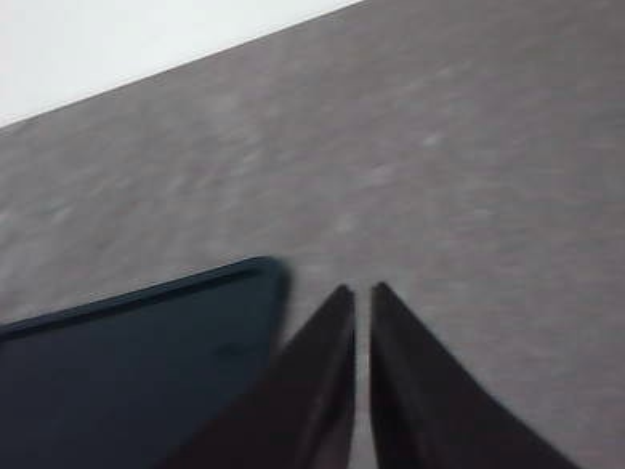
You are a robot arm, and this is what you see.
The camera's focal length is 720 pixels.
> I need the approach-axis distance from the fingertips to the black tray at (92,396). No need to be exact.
around 23 centimeters
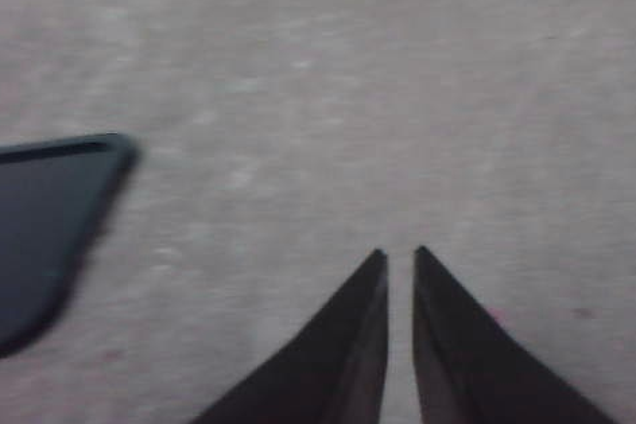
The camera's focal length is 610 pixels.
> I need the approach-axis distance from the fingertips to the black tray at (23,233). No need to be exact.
around 18 centimeters
